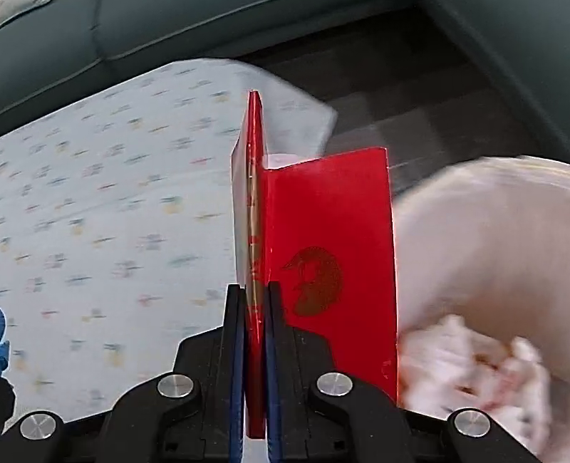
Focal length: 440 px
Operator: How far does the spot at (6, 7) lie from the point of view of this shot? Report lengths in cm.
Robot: 83.8 cm
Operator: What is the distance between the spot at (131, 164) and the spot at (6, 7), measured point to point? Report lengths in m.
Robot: 0.848 m
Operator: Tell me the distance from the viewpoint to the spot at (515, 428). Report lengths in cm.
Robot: 27.8 cm
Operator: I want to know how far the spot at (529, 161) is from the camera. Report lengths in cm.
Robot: 27.8 cm
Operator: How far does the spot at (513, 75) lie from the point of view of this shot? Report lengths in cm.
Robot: 55.3 cm
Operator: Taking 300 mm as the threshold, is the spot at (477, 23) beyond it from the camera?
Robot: yes
